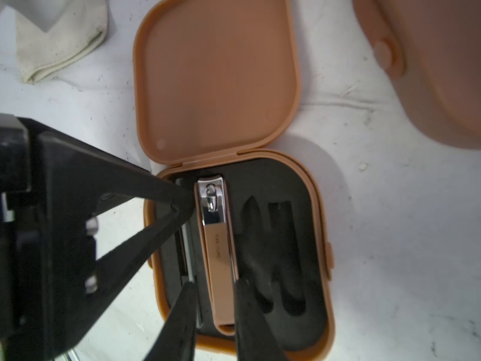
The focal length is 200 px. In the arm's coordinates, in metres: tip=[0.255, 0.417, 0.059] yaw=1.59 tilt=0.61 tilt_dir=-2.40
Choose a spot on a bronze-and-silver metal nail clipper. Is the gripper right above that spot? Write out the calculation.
Bronze-and-silver metal nail clipper: pixel (219, 248)
Going straight down, the gripper lands at: (230, 272)
Error right in the image ≈ -0.006 m
Error up in the image ≈ 0.013 m
Image right, in the arm's axes = (cos(yaw), sin(yaw)) = (cos(1.59), sin(1.59)) = (-0.019, 1.000)
Image up, in the arm's axes = (-sin(yaw), cos(yaw)) = (-1.000, -0.019)
Move = error right * image right + error up * image up = -0.006 * (-0.019, 1.000) + 0.013 * (-1.000, -0.019) = (-0.013, -0.006) m
Target = tip + move = (0.255, 0.417) + (-0.013, -0.006) = (0.242, 0.411) m
Distance to move = sqrt((-0.013)^2 + (-0.006)^2) = 0.014 m
Lined up (within 0.02 m)? 0.014 < 0.02, so yes
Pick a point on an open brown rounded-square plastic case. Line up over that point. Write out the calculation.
Open brown rounded-square plastic case: pixel (322, 219)
Going straight down, the gripper lands at: (230, 272)
Error right in the image ≈ 0.047 m
Error up in the image ≈ 0.031 m
Image right, in the arm's axes = (cos(yaw), sin(yaw)) = (cos(1.59), sin(1.59)) = (-0.019, 1.000)
Image up, in the arm's axes = (-sin(yaw), cos(yaw)) = (-1.000, -0.019)
Move = error right * image right + error up * image up = 0.047 * (-0.019, 1.000) + 0.031 * (-1.000, -0.019) = (-0.032, 0.046) m
Target = tip + move = (0.255, 0.417) + (-0.032, 0.046) = (0.223, 0.463) m
Distance to move = sqrt((-0.032)^2 + 0.046^2) = 0.056 m
Lined up to begin with (within 0.02 m)? 0.056 >= 0.02, so no
